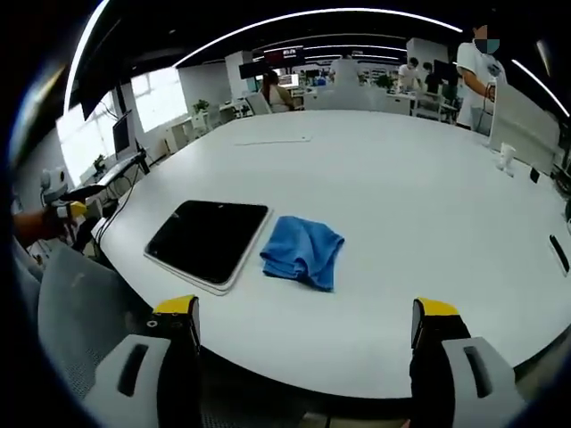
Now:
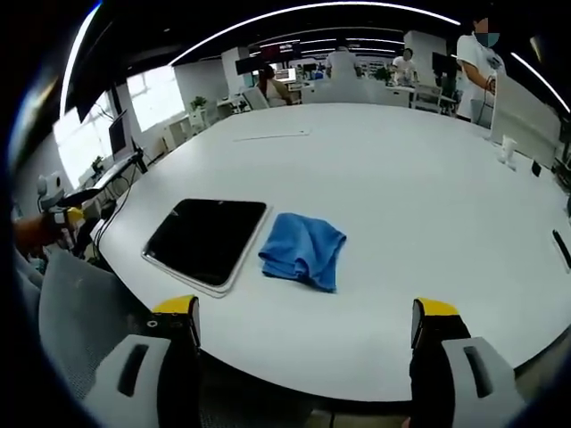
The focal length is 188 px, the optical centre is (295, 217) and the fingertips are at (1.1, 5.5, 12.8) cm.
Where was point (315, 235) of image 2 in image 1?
[314, 238]
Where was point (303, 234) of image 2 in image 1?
[303, 236]
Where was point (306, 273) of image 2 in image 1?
[305, 272]
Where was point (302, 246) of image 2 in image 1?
[301, 247]
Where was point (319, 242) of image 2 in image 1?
[318, 244]
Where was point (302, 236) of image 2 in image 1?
[302, 238]
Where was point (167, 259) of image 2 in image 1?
[168, 258]
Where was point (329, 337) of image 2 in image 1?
[327, 335]
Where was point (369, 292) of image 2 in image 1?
[366, 292]
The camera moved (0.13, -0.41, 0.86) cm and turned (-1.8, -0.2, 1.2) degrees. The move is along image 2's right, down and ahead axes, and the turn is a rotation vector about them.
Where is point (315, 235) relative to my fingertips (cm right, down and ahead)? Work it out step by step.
Same point in image 1: (314, 238)
Lens distortion: small
Corrected for the turn = (314, 238) rotated by (1.8, 0.2, -1.2) degrees = (315, 232)
Shift in y = 232 - 235 = -3 px, too small to triangulate
Depth ≈ 21.7 cm
Right of the camera = (x - centre x) * depth / focal length = (315 - 295) * 21.7 / 188 = 2.3 cm
Down from the camera = (y - centre y) * depth / focal length = (235 - 217) * 21.7 / 188 = 2.1 cm
From the fingertips = (right, down, depth) - fingertips = (2.3, 2.1, 21.7) - (1.1, 5.5, 12.8) = (1.2, -3.4, 8.9) cm
Would the fingertips close on that exact spot? no
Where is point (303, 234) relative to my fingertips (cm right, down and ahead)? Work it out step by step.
Same point in image 1: (303, 236)
Lens distortion: small
Corrected for the turn = (303, 236) rotated by (1.8, 0.2, -1.2) degrees = (304, 230)
Shift in y = 230 - 234 = -4 px, too small to triangulate
Depth ≈ 21.6 cm
Right of the camera = (x - centre x) * depth / focal length = (303 - 295) * 21.6 / 188 = 0.9 cm
Down from the camera = (y - centre y) * depth / focal length = (234 - 217) * 21.6 / 188 = 2.0 cm
From the fingertips = (right, down, depth) - fingertips = (0.9, 2.0, 21.6) - (1.1, 5.5, 12.8) = (-0.2, -3.5, 8.8) cm
Would the fingertips close on that exact spot? no
